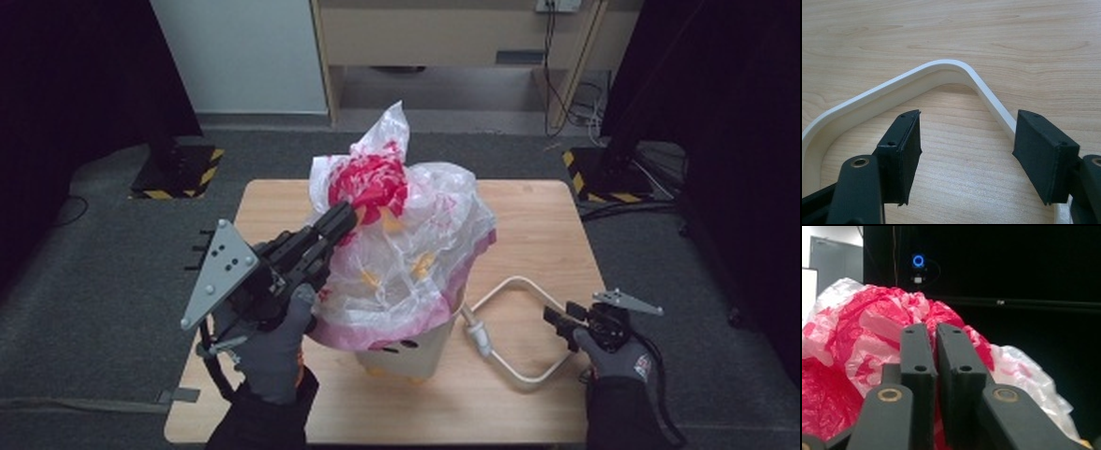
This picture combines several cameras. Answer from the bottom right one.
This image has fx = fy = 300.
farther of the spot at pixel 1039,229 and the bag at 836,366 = the spot at pixel 1039,229
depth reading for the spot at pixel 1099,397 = 3.8 feet
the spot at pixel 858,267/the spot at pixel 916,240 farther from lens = the spot at pixel 858,267
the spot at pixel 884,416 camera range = 0.2 feet
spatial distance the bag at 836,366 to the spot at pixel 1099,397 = 3.9 feet
